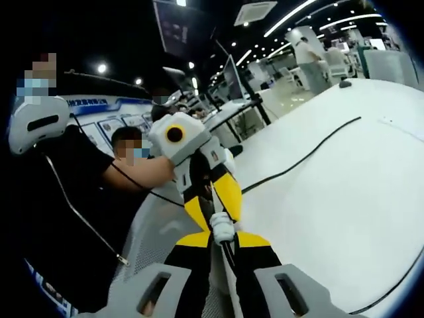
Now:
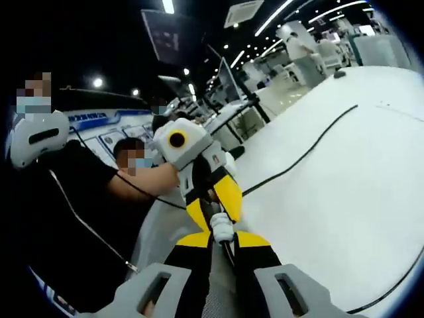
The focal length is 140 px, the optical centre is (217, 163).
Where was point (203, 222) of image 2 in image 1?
[203, 221]
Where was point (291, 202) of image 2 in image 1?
[287, 205]
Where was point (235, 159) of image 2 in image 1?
[234, 157]
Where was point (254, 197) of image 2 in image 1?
[250, 197]
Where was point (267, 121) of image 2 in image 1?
[267, 123]
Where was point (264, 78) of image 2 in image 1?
[268, 79]
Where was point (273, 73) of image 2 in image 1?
[278, 75]
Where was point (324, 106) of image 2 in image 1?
[327, 114]
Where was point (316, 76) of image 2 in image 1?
[321, 83]
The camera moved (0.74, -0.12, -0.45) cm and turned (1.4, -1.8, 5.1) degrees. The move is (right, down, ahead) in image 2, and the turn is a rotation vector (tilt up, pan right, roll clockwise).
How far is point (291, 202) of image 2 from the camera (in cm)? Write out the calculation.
Match in image 1: (287, 205)
Lens distortion: too large to triangulate
Depth ≈ 24.1 cm
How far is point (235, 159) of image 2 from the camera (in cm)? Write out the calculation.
Match in image 1: (234, 157)
Lens distortion: small
With the camera's turn undone = (234, 157) rotated by (-1.4, 1.8, -5.1) degrees = (238, 159)
Shift in x = 238 - 235 = 3 px, too small to triangulate
Depth ≈ 57.8 cm
